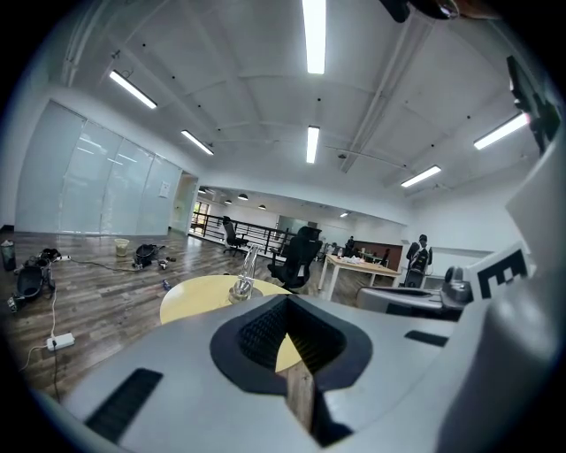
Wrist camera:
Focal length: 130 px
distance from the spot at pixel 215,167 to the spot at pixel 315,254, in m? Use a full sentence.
The segment joining the spot at pixel 215,167 and the spot at pixel 315,254 has a length of 4.85m.
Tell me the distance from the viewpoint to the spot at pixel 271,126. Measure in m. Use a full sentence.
The camera sees the spot at pixel 271,126 at a depth of 3.06m.
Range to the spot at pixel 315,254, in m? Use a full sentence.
The range from the camera to the spot at pixel 315,254 is 1.77m.
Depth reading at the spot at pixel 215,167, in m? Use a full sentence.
Seen from the camera, the spot at pixel 215,167 lies at a depth of 4.47m.
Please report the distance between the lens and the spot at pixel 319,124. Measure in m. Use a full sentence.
Measured from the camera, the spot at pixel 319,124 is 2.58m away.
